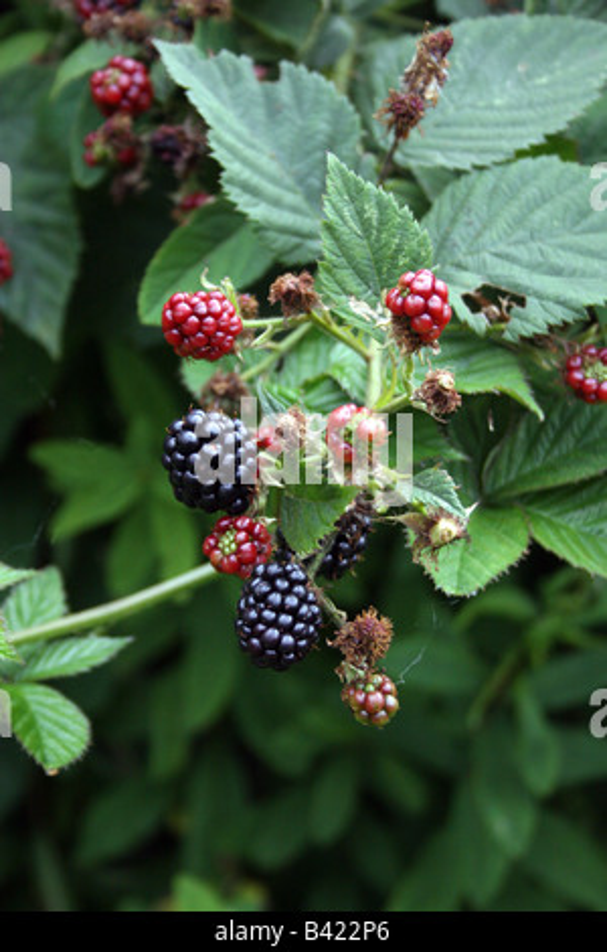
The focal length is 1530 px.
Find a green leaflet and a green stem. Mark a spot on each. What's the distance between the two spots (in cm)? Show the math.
Green leaflet: at (270, 140), depth ~ 34.4 cm
Green stem: at (116, 608), depth ~ 34.7 cm
Gap in the image plane ~ 11.1 cm
Depth gap = 34.7 - 34.4 = 0.3 cm
Distance = sqrt(gap in the image plane**2 + depth gap**2) = sqrt(11.1**2 + 0.3**2) = 11.1 cm
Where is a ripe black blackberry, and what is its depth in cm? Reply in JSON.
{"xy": [278, 614], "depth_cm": 27.9}
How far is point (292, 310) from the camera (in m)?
0.295
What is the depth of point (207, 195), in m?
0.378
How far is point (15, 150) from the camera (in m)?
0.435
